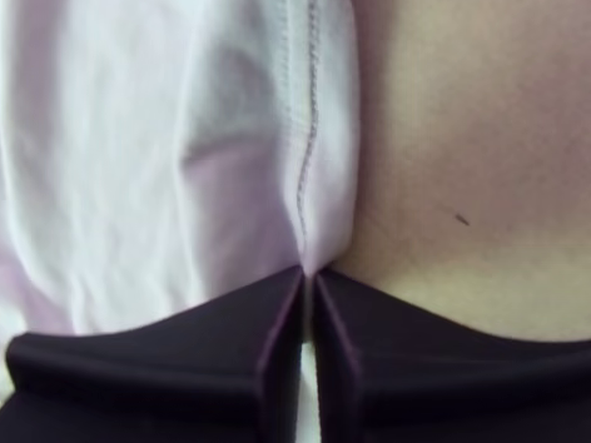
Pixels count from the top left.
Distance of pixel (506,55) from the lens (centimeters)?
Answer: 8.5
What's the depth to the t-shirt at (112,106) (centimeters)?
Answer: 13.0
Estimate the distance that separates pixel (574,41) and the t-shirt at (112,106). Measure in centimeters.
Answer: 13.6
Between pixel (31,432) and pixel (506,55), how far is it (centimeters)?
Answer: 10.9
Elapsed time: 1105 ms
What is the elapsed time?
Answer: The elapsed time is 1105 ms.
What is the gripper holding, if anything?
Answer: The edge of a pale cloth
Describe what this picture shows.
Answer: A close-up of two dark gripper fingers pinching the stitched edge of a pale, pinkish-white cloth over a tan surface with a small dark mark on it.
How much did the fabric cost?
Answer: Can't tell from the photo
